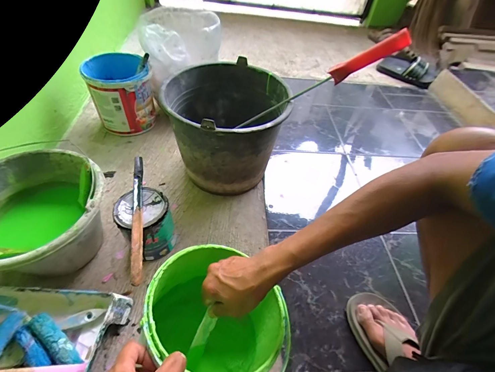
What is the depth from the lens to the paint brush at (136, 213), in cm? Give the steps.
Opposite edges: (137, 156), (136, 286)
Real size across the line of sight: about 25.2 cm
Size in the image = sqrt((137 - 136)^2 + (286 - 156)^2) = 130 px
Focal length: about 260 px
Depth = focal length * real size / size in the image = 260 * 25.2 / 130 = 50.4 cm
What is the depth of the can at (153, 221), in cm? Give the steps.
Opposite edges: (145, 187), (145, 261)
Real size across the line of sight: about 16.2 cm
Size in the image = 261 - 187 = 74 px
Depth = focal length * real size / size in the image = 260 * 16.2 / 74 = 56.9 cm
